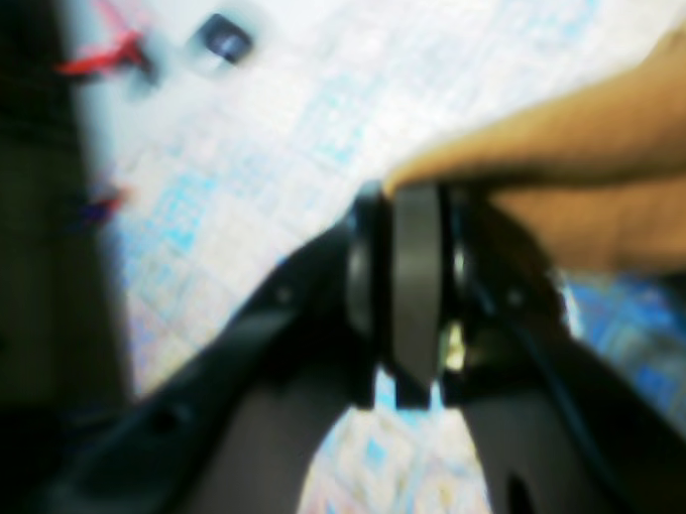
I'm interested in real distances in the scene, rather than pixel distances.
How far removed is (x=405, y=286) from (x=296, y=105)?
0.57 meters

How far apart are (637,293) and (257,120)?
471 mm

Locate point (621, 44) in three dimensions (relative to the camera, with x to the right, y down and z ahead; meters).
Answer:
(0.222, -0.169, 0.409)

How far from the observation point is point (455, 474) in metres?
0.46

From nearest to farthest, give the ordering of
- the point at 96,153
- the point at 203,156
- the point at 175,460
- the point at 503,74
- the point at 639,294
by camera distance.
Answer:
the point at 175,460, the point at 639,294, the point at 503,74, the point at 203,156, the point at 96,153

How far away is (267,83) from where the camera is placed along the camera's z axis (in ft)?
2.20

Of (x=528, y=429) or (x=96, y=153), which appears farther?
(x=96, y=153)

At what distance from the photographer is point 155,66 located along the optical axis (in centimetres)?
83.9

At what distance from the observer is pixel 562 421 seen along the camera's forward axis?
0.06 metres

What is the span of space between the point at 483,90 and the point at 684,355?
0.28 metres

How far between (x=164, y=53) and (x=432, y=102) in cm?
48.4

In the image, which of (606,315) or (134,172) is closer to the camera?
(606,315)

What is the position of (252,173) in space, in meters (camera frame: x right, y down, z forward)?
(-0.104, -0.099, 0.667)

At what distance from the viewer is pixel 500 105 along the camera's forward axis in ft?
1.54

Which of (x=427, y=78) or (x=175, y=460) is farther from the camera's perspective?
(x=427, y=78)

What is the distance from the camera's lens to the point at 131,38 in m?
0.89

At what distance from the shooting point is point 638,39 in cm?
40.0

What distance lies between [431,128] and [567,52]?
5.44 inches

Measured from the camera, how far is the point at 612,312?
0.39 meters

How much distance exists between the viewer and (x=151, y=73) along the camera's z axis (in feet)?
2.77

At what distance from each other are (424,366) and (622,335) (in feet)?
1.15

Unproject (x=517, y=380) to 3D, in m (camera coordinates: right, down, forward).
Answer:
(0.025, 0.018, 0.076)

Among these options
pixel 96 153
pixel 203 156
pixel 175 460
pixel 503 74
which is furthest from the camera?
pixel 96 153
